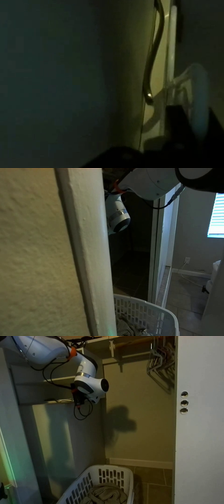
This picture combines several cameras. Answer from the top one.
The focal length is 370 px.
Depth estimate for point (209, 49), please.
About 915 mm.

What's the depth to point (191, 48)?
Roughly 926 mm from the viewpoint.

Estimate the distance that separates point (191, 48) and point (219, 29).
I get 98 mm.

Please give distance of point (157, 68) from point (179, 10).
I get 641 mm.

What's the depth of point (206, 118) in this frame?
About 148 mm.

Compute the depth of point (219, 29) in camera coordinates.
954 mm or so.

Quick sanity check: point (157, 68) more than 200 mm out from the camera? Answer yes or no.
Yes

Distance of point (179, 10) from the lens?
Depth: 930 mm.

